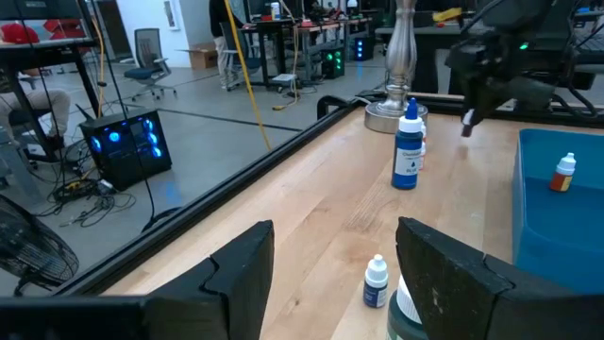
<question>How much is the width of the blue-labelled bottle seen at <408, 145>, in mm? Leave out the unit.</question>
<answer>31</answer>
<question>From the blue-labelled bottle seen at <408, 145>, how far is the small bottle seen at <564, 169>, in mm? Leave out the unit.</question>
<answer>191</answer>
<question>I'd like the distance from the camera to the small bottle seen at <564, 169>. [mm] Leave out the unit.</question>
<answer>370</answer>
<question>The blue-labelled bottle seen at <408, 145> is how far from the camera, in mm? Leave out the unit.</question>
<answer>386</answer>
